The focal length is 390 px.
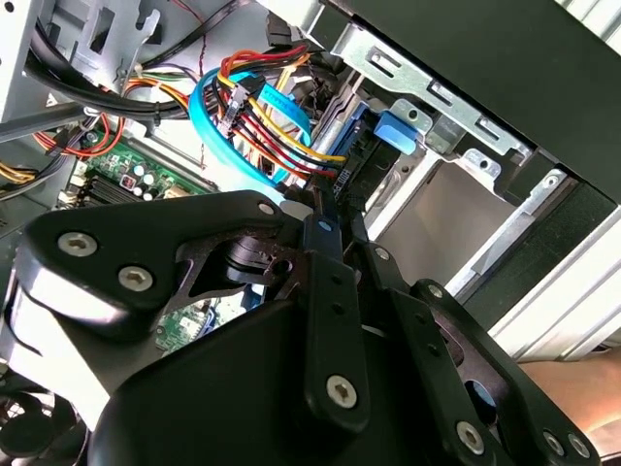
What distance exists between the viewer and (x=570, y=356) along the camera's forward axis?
0.396m

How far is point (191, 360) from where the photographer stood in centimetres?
6.5

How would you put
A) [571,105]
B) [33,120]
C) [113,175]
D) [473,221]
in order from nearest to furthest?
1. [571,105]
2. [473,221]
3. [33,120]
4. [113,175]

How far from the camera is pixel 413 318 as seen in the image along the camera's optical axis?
9.3cm

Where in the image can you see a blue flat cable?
(214, 133)

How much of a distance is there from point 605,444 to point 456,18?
1.534 feet

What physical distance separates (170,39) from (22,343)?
272 millimetres

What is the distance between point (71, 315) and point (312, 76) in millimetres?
217

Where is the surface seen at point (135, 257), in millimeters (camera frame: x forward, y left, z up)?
(73, 33, -5)

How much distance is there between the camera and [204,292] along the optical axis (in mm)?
101

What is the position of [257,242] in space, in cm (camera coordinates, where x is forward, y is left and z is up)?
(10.6, 1.4, -0.3)

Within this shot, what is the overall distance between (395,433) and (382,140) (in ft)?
0.379

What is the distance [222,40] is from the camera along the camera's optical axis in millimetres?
279

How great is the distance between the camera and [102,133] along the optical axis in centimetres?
29.9

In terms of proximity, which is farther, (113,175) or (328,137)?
(113,175)

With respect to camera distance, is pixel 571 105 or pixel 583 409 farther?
pixel 583 409

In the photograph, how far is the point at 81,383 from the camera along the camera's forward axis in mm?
64

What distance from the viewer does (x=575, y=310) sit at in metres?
0.373
